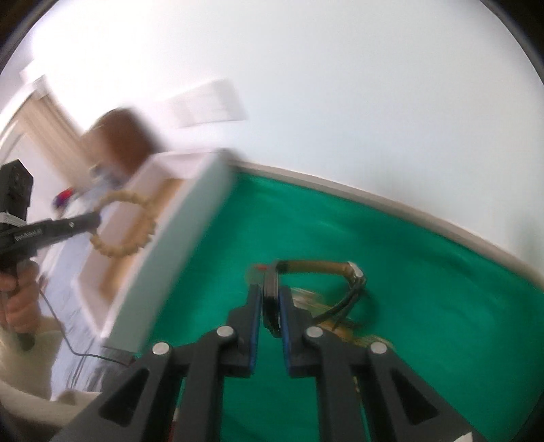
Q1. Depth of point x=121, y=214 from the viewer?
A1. 52.6 centimetres from the camera.

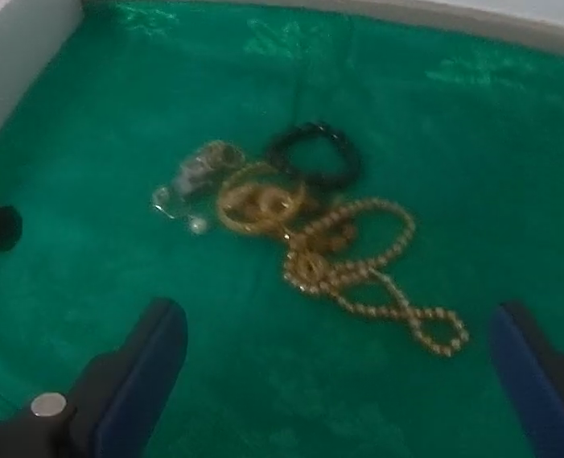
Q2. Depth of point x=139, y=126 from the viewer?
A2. 42.4 centimetres from the camera.

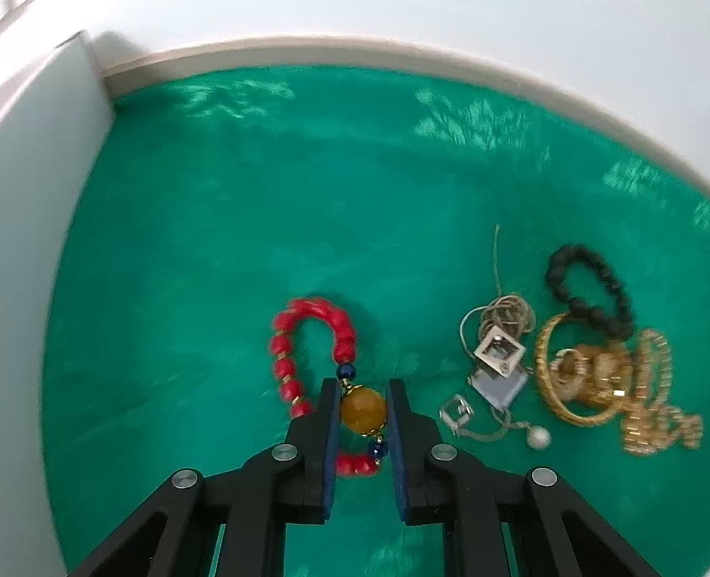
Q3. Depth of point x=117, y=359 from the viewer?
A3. 13.3 centimetres from the camera.

